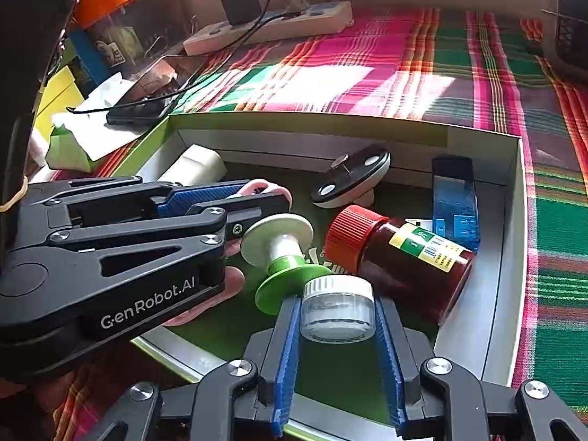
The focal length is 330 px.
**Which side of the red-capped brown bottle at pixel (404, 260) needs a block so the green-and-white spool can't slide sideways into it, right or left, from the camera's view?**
left

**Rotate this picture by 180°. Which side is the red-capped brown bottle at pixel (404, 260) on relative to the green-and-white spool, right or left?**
left

